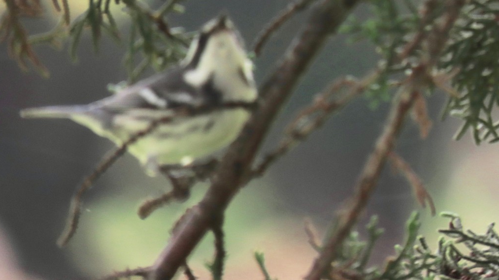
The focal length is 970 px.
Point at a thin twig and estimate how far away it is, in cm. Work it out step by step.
Position in the image: (320, 116)
Edges: (249, 176), (378, 72)
Size in pixels = sqrt((378 - 249)^2 + (176 - 72)^2) = 166 px
Actual size: about 6.5 cm
Distance from the camera = focal length * actual size / size in pixels = 970 * 6.5 / 166 = 38.0 cm
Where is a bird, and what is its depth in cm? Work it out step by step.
Position in the image: (174, 101)
Edges: (23, 117), (252, 71)
Size in pixels = sqrt((252 - 23)^2 + (117 - 71)^2) = 234 px
Actual size: about 11.3 cm
Distance from the camera = focal length * actual size / size in pixels = 970 * 11.3 / 234 = 46.8 cm
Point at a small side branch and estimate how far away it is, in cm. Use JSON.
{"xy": [285, 16], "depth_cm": 44.3}
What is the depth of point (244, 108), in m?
0.425
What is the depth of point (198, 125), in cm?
43.4
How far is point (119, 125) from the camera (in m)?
0.498
